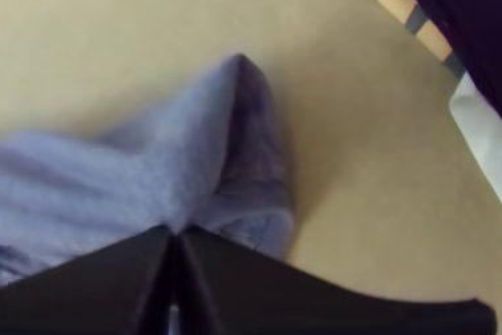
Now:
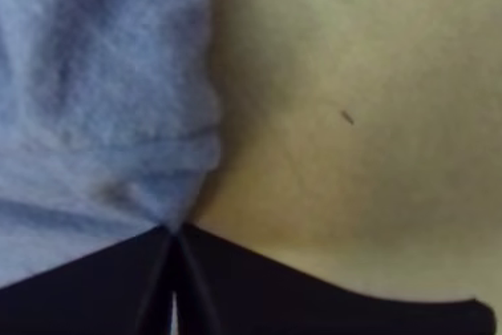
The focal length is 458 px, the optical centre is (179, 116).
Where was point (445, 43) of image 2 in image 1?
out of view
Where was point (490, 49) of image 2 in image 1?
out of view
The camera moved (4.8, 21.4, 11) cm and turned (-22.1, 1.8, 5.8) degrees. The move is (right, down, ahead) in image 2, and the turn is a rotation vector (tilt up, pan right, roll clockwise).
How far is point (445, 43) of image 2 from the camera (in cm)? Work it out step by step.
Match in image 1: out of view, so can't triangulate
Depth ≈ 9.1 cm
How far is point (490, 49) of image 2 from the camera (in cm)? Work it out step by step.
Match in image 1: out of view, so can't triangulate
Depth ≈ 8.7 cm
